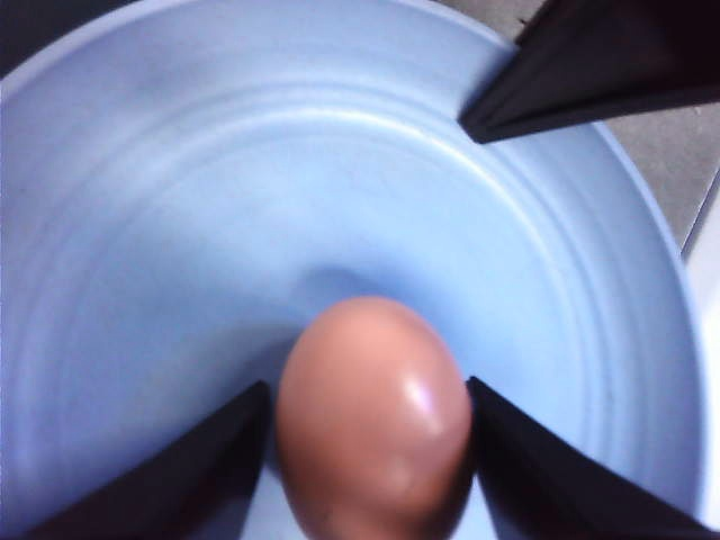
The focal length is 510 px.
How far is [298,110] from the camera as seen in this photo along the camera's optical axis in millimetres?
129

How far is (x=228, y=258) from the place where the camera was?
12.6 cm

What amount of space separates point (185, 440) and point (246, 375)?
3.5 cm

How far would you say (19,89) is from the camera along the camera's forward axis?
101 millimetres

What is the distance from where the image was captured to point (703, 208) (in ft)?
0.858

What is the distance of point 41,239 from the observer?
0.357 ft

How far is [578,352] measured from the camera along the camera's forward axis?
150mm

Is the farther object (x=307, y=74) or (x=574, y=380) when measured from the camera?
(x=574, y=380)

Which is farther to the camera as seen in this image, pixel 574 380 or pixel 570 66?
pixel 574 380

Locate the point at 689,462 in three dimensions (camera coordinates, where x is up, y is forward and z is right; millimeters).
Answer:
(-53, 141, 86)

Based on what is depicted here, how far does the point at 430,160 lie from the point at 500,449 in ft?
0.259

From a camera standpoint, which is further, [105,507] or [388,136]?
[388,136]

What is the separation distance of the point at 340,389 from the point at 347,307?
0.017 meters

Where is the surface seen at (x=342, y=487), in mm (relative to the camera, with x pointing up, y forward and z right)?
(-37, 88, -5)

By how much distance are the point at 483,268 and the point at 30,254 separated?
110mm

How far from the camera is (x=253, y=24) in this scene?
4.70 inches

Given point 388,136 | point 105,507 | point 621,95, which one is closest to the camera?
point 105,507

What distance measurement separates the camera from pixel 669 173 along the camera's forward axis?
0.261 m

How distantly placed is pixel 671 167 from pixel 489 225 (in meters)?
0.170

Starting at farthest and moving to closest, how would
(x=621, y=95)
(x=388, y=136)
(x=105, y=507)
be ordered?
(x=388, y=136) → (x=621, y=95) → (x=105, y=507)

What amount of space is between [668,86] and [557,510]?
0.085 meters

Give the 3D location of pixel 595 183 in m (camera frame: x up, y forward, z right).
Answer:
(0.025, 0.148, 0.064)

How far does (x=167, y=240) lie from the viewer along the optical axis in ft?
0.393
